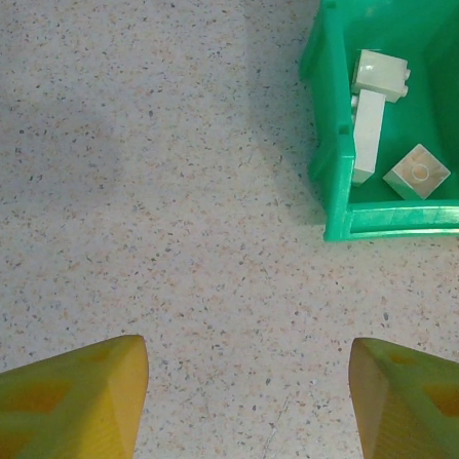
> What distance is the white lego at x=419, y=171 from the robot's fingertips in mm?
about 242 mm
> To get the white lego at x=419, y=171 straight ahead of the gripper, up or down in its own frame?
down
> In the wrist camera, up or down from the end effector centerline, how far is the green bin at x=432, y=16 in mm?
up 68 mm
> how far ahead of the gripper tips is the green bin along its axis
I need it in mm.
about 278 mm
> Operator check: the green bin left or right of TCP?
right
